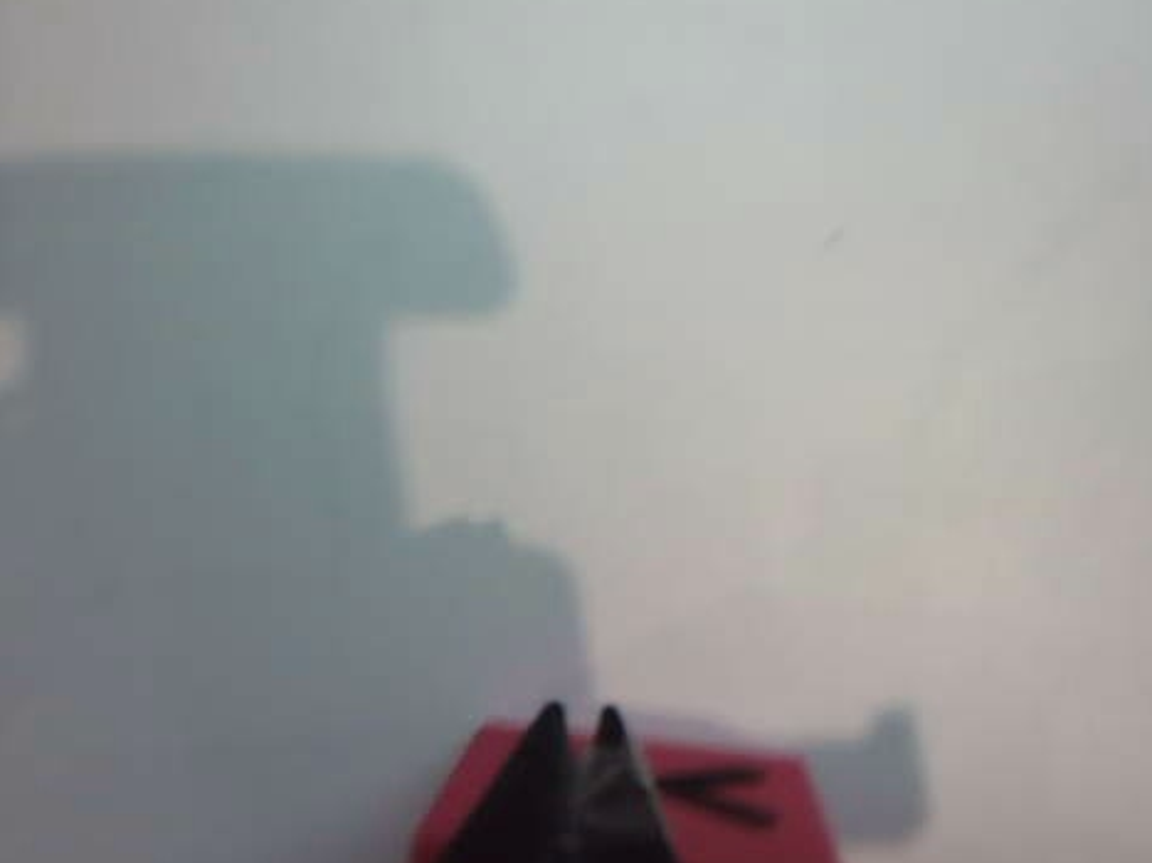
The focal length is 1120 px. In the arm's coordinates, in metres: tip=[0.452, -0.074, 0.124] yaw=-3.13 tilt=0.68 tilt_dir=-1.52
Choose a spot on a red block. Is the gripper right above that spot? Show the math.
Red block: pixel (768, 854)
Going straight down, the gripper lands at: (641, 636)
Error right in the image ≈ 0.021 m
Error up in the image ≈ -0.029 m
Image right, in the arm's axes = (cos(yaw), sin(yaw)) = (cos(-3.13), sin(-3.13)) = (-1.000, -0.012)
Image up, in the arm's axes = (-sin(yaw), cos(yaw)) = (0.012, -1.000)
Move = error right × image right + error up × image up = 0.021 × (-1.000, -0.012) + (-0.029) × (0.012, -1.000) = (-0.021, 0.029) m
New position = tip + move = (0.452, -0.074) + (-0.021, 0.029) = (0.431, -0.045) m
Distance to move = √((-0.021)² + 0.029²) = 0.036 m
Lined up (within 0.02 m)? 0.036 ≥ 0.02, so no
